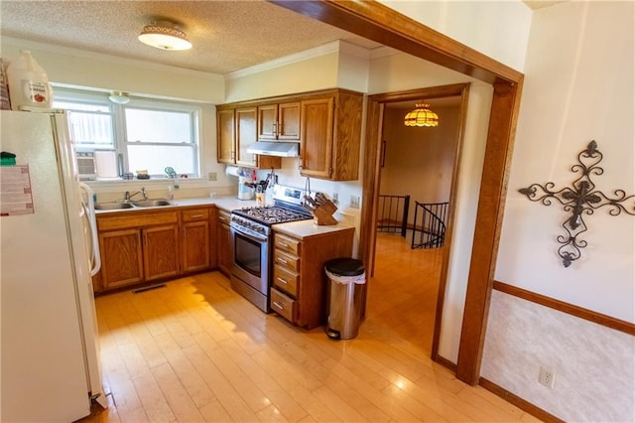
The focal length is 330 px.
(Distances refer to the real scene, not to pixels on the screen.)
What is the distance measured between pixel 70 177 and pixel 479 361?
290 centimetres

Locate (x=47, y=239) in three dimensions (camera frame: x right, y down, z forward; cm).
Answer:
(-144, 15, 173)

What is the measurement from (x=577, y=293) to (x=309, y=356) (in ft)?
6.24

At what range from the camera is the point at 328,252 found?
309cm

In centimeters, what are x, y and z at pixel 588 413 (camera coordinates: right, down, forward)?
(161, 120, 193)

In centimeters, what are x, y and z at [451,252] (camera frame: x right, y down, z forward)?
(103, 31, 249)

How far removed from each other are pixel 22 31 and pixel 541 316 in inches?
176

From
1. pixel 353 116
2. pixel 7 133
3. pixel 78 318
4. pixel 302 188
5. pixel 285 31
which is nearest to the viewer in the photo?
pixel 7 133

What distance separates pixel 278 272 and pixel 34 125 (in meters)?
2.10

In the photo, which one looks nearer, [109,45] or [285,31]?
[285,31]

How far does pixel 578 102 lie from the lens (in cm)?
183

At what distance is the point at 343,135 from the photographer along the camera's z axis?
2945mm

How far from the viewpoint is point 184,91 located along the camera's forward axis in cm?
398

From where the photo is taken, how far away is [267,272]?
3.23m

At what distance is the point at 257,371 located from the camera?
96.7 inches

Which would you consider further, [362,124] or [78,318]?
[362,124]

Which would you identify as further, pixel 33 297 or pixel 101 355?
pixel 101 355

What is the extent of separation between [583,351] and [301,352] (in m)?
1.91

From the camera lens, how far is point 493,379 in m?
2.32

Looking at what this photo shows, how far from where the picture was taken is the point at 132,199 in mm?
4047

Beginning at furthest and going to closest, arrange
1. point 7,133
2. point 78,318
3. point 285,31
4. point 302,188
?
point 302,188, point 285,31, point 78,318, point 7,133

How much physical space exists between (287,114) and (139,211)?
1.94 m

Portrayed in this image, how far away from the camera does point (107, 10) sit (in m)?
2.19
